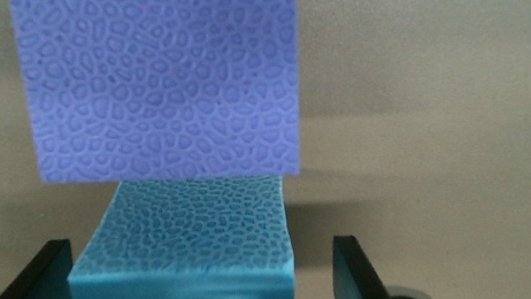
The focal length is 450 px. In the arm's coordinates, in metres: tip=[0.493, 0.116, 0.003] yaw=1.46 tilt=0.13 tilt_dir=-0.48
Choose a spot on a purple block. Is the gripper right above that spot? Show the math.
Purple block: at (151, 43)
Spot straight below the gripper: (204, 252)
Gap right in the image ≈ -0.004 m
Gap up in the image ≈ 0.084 m
Image right, in the arm's axes = (cos(yaw), sin(yaw)) = (cos(1.46), sin(1.46)) = (0.111, 0.994)
Image up, in the arm's axes = (-sin(yaw), cos(yaw)) = (-0.994, 0.111)
Move = gap right * image right + gap up * image up = -0.004 * (0.111, 0.994) + 0.084 * (-0.994, 0.111) = (-0.084, 0.005) m
Goal = tip + move = (0.493, 0.116) + (-0.084, 0.005) = (0.409, 0.121) m
Length of the move = sqrt((-0.084)^2 + 0.005^2) = 0.084 m
Lined up (within 0.02 m)? 0.084 >= 0.02, so no
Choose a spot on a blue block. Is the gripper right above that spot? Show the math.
Blue block: at (185, 274)
Spot straight below the gripper: (204, 252)
Gap right in the image ≈ 0.000 m
Gap up in the image ≈ 0.026 m, after correcting for the viewing angle (in raw pixels, the point is below the landing spot)
Image right, in the arm's axes = (cos(yaw), sin(yaw)) = (cos(1.46), sin(1.46)) = (0.111, 0.994)
Image up, in the arm's axes = (-sin(yaw), cos(yaw)) = (-0.994, 0.111)
Move = gap right * image right + gap up * image up = 0.000 * (0.111, 0.994) + 0.026 * (-0.994, 0.111) = (-0.026, 0.003) m
Goal = tip + move = (0.493, 0.116) + (-0.026, 0.003) = (0.467, 0.119) m
Length of the move = sqrt((-0.026)^2 + 0.003^2) = 0.026 m
Lined up (within 0.02 m)? 0.026 >= 0.02, so no
